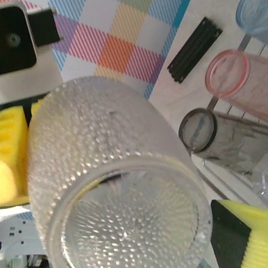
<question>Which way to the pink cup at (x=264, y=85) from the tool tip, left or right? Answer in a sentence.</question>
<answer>To center on the pink cup at (x=264, y=85), the arm must translate right.</answer>
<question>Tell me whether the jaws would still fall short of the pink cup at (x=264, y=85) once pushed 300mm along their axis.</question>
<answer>nope</answer>
